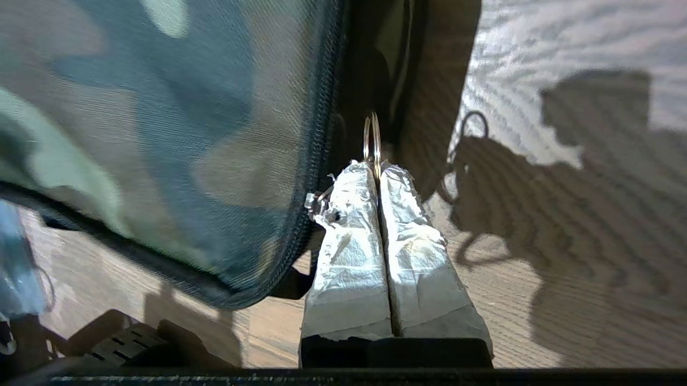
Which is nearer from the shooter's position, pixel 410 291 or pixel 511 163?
pixel 410 291

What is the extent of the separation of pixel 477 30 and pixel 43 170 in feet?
0.915

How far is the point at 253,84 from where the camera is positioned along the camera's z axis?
0.394 ft

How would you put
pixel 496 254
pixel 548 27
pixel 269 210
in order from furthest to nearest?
1. pixel 496 254
2. pixel 548 27
3. pixel 269 210

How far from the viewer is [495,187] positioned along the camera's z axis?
0.851 feet

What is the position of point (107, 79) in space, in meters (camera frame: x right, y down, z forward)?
(-0.097, -0.048, 0.140)

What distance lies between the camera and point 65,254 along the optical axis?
1.727 feet

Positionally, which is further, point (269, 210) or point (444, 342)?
point (269, 210)

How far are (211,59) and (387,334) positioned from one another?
4.20 inches

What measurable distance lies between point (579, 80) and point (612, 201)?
8.4 centimetres

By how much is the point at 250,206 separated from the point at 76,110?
92 mm

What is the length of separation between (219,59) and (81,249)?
52.8 centimetres

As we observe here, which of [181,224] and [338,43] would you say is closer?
[338,43]

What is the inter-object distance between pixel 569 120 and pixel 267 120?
0.683 feet

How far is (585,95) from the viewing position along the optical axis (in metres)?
0.223

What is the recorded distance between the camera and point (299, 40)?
0.374ft

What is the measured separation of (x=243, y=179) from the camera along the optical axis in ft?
0.455

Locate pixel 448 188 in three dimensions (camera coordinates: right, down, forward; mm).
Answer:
(81, -6, 273)

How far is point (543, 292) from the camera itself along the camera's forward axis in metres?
0.264

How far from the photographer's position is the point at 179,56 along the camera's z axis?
124 mm

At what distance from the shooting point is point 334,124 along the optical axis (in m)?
0.131

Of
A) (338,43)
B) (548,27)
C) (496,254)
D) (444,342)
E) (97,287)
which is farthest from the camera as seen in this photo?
(97,287)

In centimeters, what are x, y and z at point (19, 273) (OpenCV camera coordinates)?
(-53.8, 12.6, 56.6)
